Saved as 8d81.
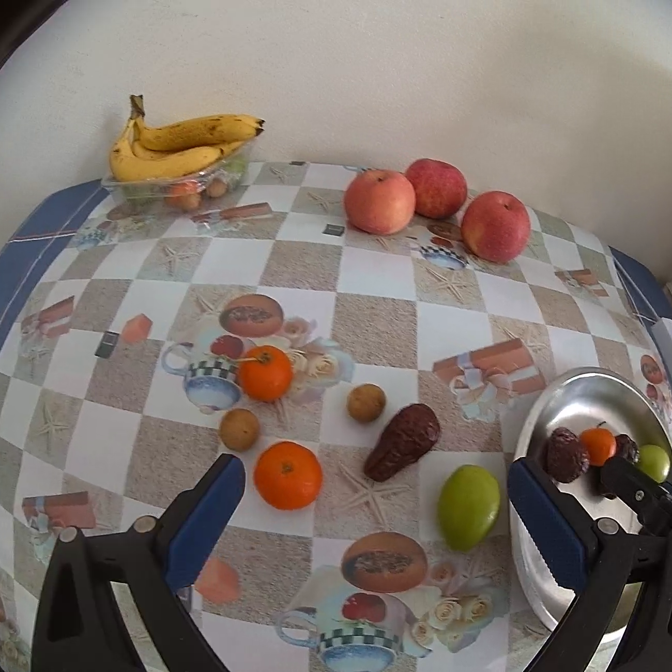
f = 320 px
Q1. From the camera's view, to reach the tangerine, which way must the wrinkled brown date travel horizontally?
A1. left

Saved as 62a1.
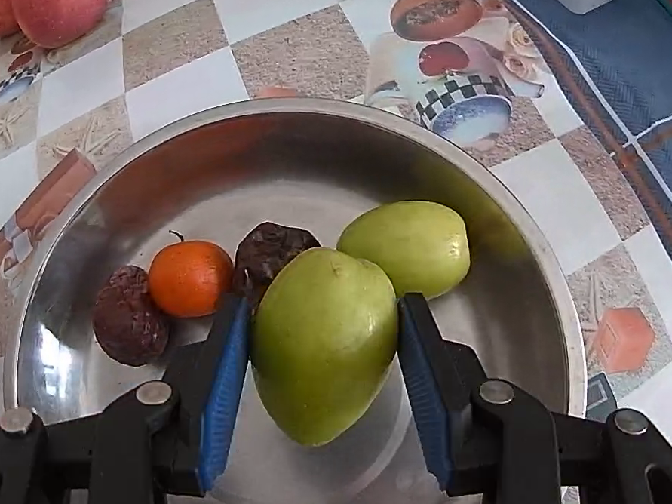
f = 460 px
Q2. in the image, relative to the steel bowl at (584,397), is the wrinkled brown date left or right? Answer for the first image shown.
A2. left

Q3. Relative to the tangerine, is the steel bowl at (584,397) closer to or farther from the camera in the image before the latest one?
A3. farther

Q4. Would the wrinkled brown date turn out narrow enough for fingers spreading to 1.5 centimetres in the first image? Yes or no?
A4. No

